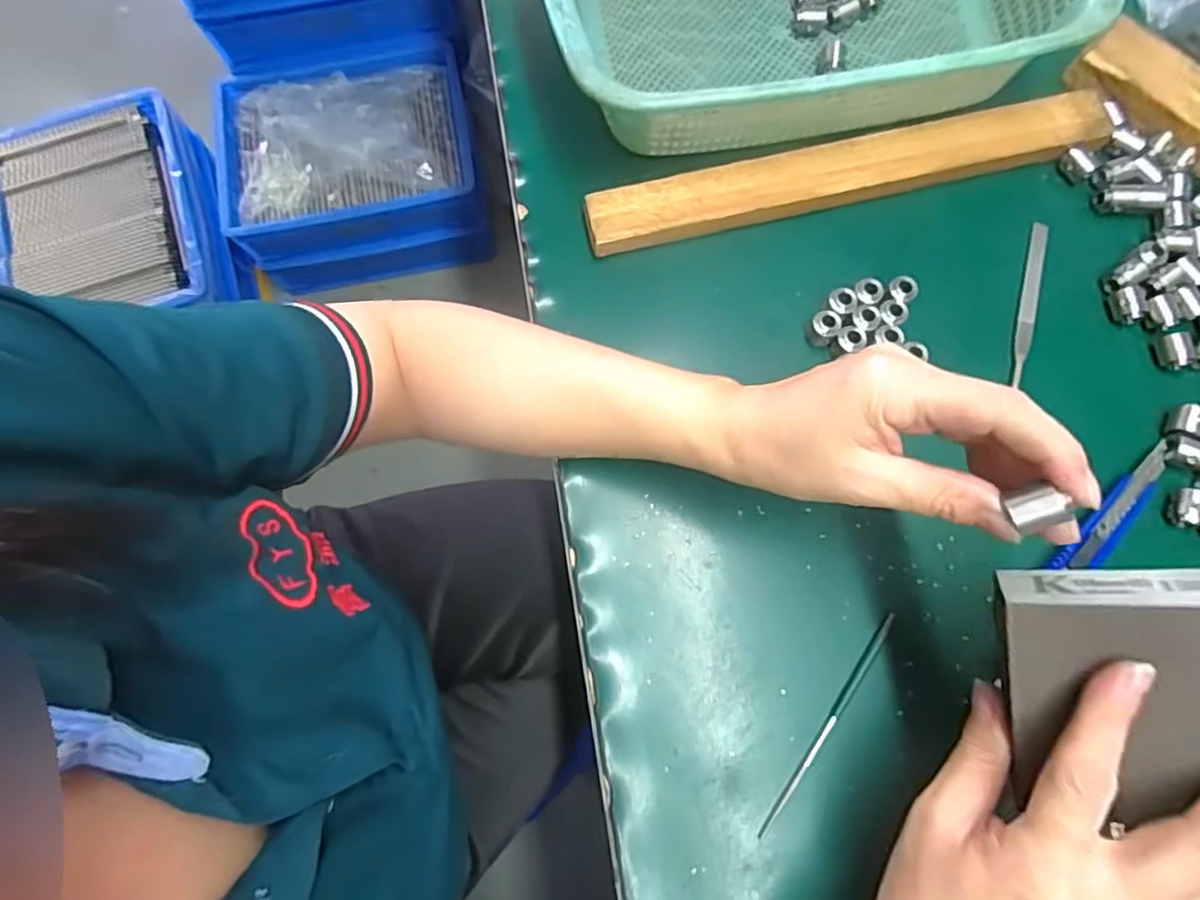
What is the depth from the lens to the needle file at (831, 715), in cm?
31.9
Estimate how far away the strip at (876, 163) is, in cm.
38.0
